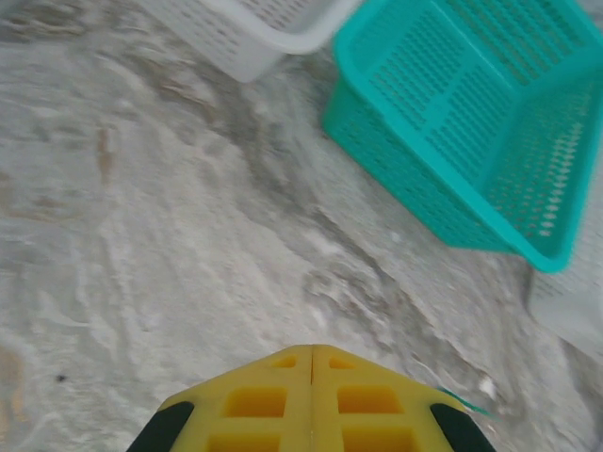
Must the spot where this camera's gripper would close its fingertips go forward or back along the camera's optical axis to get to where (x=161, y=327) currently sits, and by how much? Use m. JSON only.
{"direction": "forward", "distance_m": 0.168}

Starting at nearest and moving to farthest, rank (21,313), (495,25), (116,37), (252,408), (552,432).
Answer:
1. (252,408)
2. (21,313)
3. (116,37)
4. (552,432)
5. (495,25)

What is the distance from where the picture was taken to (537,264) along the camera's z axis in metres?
0.29

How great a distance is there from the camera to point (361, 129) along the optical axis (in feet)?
1.01

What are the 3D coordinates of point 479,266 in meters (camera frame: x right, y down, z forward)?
(0.191, 0.044, 0.406)

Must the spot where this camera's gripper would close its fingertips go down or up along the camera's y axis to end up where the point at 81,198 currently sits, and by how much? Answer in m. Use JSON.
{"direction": "up", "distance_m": 0.055}

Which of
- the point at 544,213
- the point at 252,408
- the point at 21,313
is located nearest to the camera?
the point at 252,408

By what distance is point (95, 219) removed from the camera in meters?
0.26

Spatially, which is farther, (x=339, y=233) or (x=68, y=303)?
(x=339, y=233)

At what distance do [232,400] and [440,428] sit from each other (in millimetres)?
37

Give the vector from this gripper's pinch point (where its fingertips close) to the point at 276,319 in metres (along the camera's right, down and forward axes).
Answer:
(-0.025, 0.040, 0.204)

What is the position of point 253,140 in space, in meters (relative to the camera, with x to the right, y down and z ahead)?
(-0.046, -0.076, 0.327)

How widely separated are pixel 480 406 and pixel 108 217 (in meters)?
0.38

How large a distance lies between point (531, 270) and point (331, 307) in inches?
10.98

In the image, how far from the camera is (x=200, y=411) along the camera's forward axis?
6.1 cm

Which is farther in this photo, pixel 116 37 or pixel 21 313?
pixel 116 37

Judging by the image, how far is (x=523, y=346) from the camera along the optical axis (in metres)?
0.41

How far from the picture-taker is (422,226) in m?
0.39

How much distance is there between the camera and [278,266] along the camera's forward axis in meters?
0.31

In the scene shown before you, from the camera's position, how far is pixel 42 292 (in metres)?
0.24

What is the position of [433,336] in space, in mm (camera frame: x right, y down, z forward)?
(124, 107, 357)

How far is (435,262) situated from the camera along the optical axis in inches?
15.00

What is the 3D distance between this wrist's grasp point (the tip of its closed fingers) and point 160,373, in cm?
20.1

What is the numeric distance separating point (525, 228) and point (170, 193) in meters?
0.32

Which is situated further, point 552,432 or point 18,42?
point 552,432

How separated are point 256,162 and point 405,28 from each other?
0.27m

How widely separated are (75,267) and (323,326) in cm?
19.1
